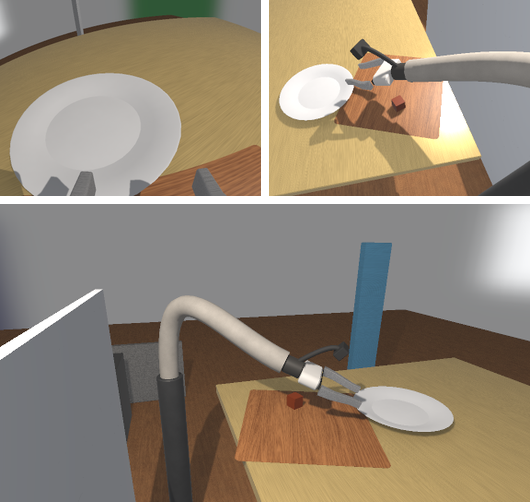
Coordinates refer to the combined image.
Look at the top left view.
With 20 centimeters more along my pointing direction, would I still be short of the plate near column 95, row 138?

No

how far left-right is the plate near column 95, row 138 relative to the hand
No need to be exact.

6 centimeters left

